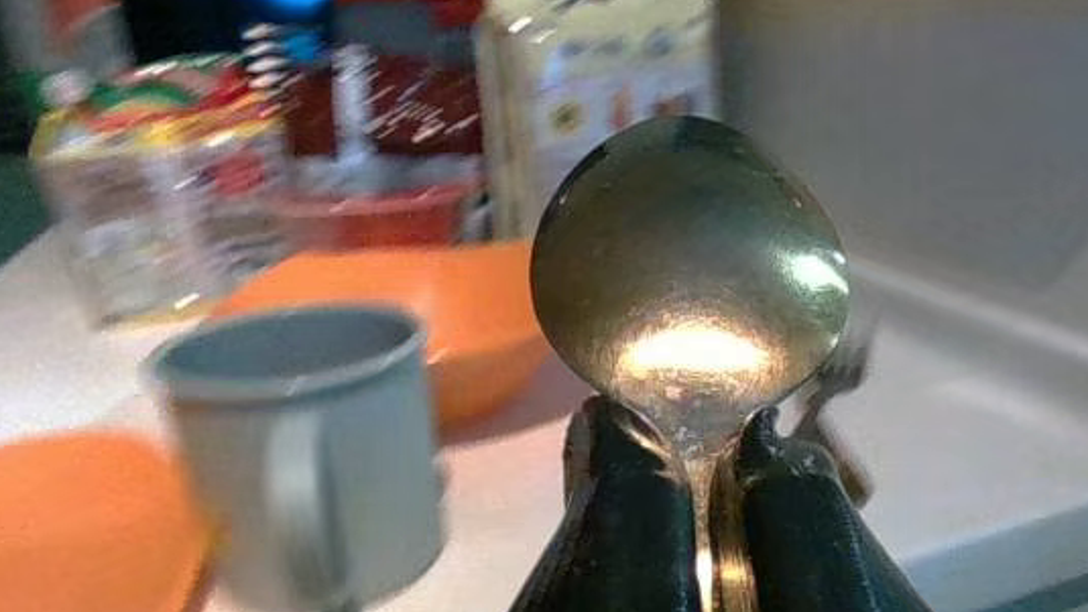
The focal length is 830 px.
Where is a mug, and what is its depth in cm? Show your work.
Position in the image: (299, 405)
Endpoints: (191, 474), (433, 444)
Size in the image = √((433 - 191)² + (474 - 444)²) = 244 px
Physical size ≈ 7.5 cm
Depth = focal length × physical size / size in the image = 830 × 7.5 / 244 = 25.5 cm
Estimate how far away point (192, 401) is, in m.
0.227
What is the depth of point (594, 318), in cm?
11.0
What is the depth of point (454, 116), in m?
0.584
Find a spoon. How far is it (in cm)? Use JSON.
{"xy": [692, 273], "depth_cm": 11.1}
